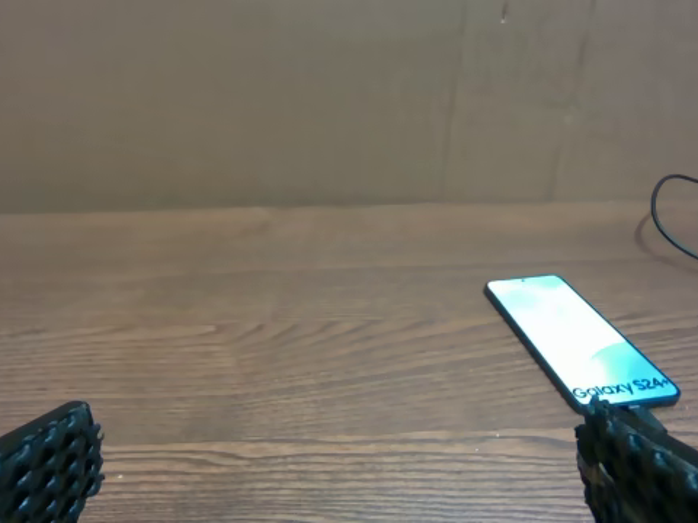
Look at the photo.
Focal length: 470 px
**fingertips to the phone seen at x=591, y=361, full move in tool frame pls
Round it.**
right by 0.20 metres / down by 0.14 metres / forward by 0.21 metres

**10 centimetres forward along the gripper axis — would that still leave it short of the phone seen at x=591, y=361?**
yes

